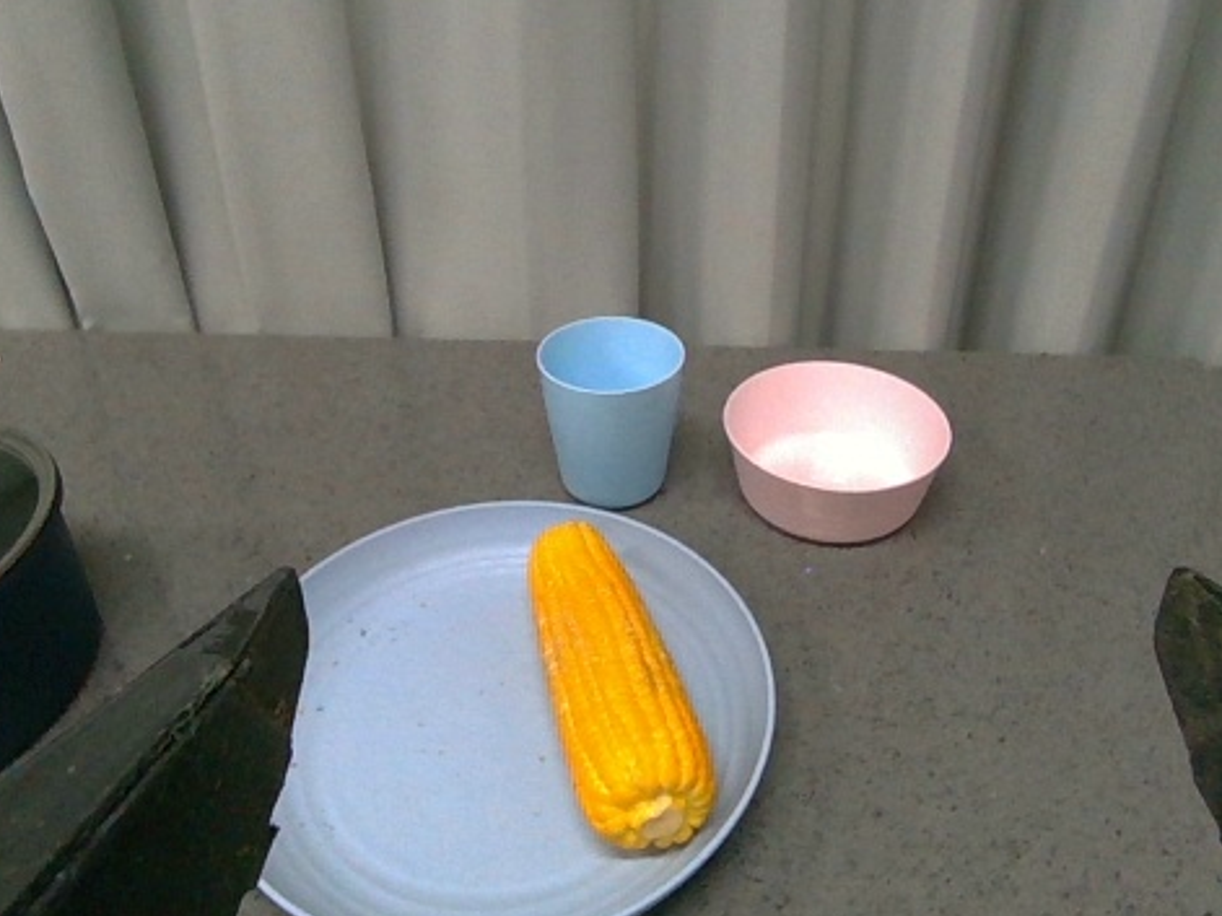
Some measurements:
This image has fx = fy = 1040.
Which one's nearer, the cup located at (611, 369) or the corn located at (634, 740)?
the corn
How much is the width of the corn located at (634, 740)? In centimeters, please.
approximately 4.9 cm
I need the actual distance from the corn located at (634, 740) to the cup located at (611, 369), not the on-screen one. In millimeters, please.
approximately 247 mm
